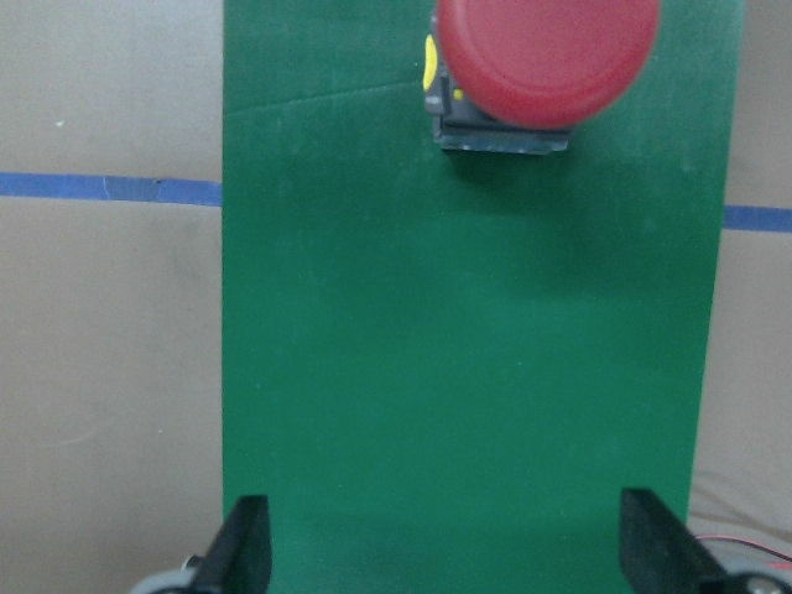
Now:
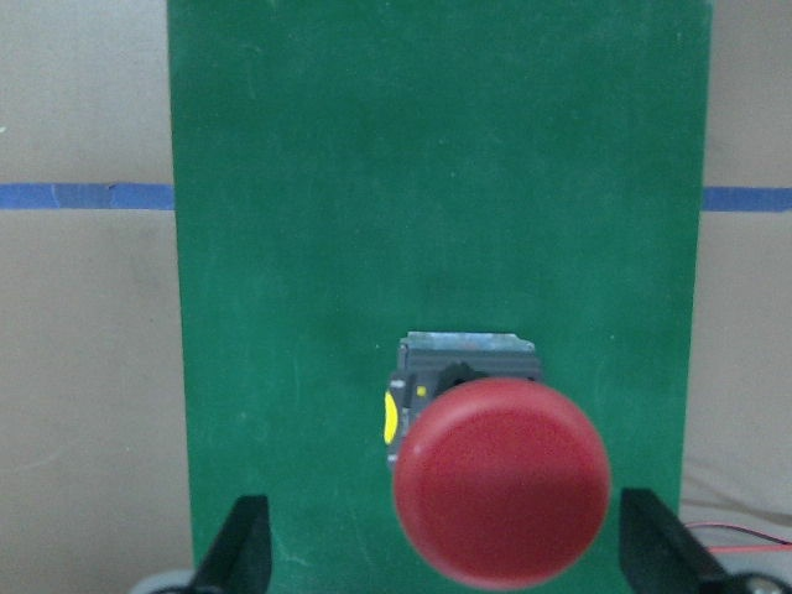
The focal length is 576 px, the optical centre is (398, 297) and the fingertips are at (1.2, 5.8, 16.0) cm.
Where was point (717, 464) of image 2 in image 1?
[730, 479]
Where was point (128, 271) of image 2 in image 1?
[169, 262]
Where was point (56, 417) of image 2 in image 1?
[94, 397]
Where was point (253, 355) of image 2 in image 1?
[287, 344]
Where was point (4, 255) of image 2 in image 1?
[54, 241]
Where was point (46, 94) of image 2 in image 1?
[102, 92]
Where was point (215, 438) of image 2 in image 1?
[248, 421]
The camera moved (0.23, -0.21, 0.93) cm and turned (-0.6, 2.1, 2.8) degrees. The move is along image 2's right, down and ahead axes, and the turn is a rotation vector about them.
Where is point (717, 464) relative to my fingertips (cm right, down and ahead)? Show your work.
Same point in image 1: (730, 479)
Lens distortion: small
With the camera's turn undone = (730, 479) rotated by (0.6, -2.1, -2.8) degrees = (710, 453)
Parallax in y = 453 − 464 = -11 px
Pixels from centre = 453 − 297 = 156 px
Depth = (focal length × move down − pixels from centre × move ahead) ÷ parallax = (576 × (-0.21) − 156 × 0.93) ÷ (-11) = (-120.96 − 145.08) ÷ (-11) = -266.04 ÷ (-11) = 24.2 cm
Right of the camera = (x − centre x) × depth ÷ focal length = (717 − 398) × 24.2 ÷ 576 = 13.4 cm
Down from the camera = (y − centre y) × depth ÷ focal length = (464 − 297) × 24.2 ÷ 576 = 7.0 cm
From the fingertips = (right, down, depth) − fingertips = (13.4, 7.0, 24.2) − (1.2, 5.8, 16.0) = (12.2, 1.2, 8.2) cm
Between the fingers? no
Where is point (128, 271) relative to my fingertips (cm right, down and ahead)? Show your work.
Same point in image 1: (169, 262)
Lens distortion: small, but there's too little parallax to triangulate reliably
Estimated depth ≈ 23.4 cm
Right of the camera = (x − centre x) × depth ÷ focal length = (128 − 398) × 23.4 ÷ 576 = -11.0 cm
Down from the camera = (y − centre y) × depth ÷ focal length = (271 − 297) × 23.4 ÷ 576 = -1.1 cm
From the fingertips = (right, down, depth) − fingertips = (-11.0, -1.1, 23.4) − (1.2, 5.8, 16.0) = (-12.2, -6.9, 7.4) cm
Between the fingers? no
